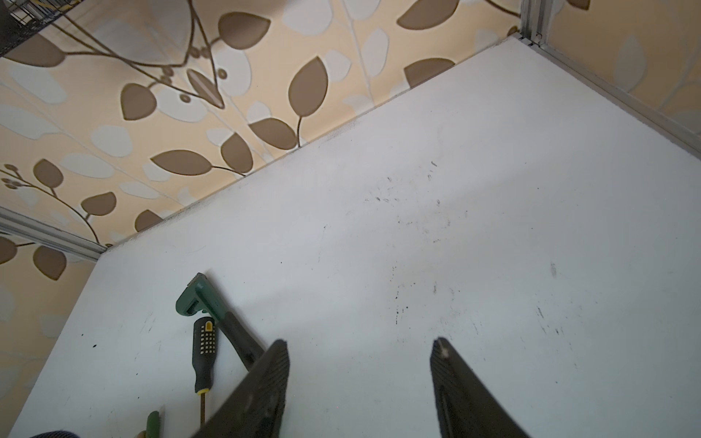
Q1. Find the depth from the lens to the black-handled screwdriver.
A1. About 355 millimeters

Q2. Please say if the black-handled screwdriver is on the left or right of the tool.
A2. Left

